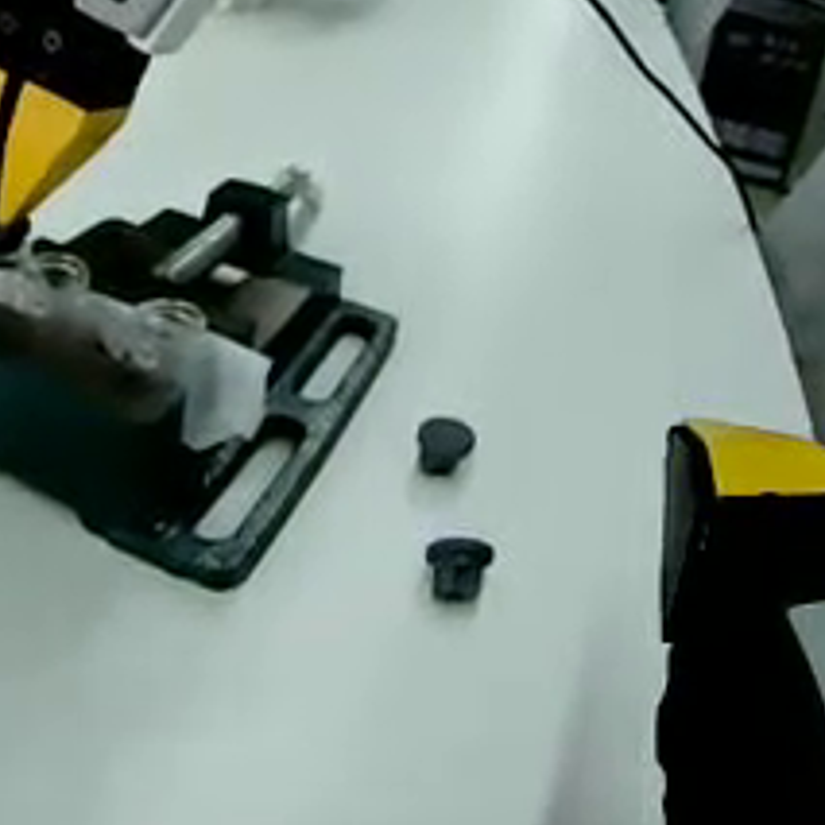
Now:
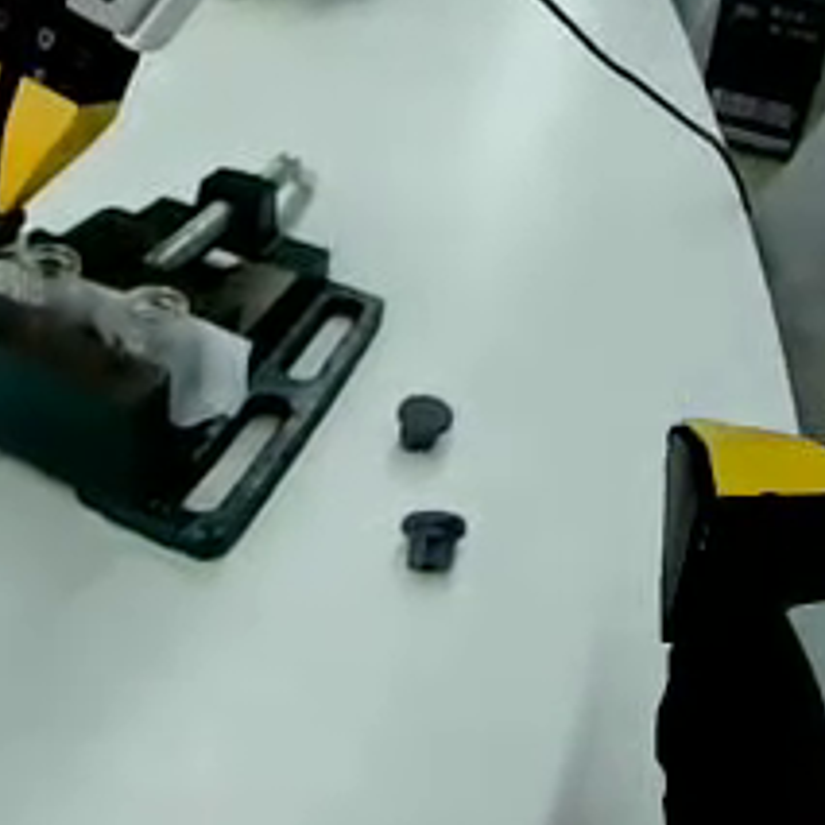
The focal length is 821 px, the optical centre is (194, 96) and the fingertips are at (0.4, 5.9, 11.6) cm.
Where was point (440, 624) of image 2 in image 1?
[461, 653]
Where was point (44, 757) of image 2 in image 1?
[49, 793]
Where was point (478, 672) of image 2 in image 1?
[492, 695]
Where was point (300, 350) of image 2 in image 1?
[312, 370]
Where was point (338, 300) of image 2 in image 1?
[350, 318]
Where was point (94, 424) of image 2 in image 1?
[101, 443]
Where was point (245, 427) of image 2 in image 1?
[259, 450]
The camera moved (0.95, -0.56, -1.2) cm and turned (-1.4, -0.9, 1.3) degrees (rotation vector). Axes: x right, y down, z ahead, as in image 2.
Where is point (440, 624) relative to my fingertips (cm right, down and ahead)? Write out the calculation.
Match in image 1: (461, 653)
Lens distortion: too large to triangulate
Estimated depth ≈ 19.5 cm
Right of the camera ≈ 7.1 cm
Down from the camera ≈ 15.4 cm
Offset = (right, down, depth) − fingertips = (7.1, 15.4, 19.5) − (0.4, 5.9, 11.6) = (6.7, 9.5, 7.9) cm
Between the fingers? no
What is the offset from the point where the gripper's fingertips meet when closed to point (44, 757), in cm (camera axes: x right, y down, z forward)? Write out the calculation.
Match in image 1: (49, 793)
Lens distortion: too large to triangulate
Estimated depth ≈ 14.6 cm
Right of the camera ≈ -3.6 cm
Down from the camera ≈ 15.8 cm
Offset = (right, down, depth) − fingertips = (-3.6, 15.8, 14.6) − (0.4, 5.9, 11.6) = (-4.0, 9.9, 3.0) cm
Between the fingers? no
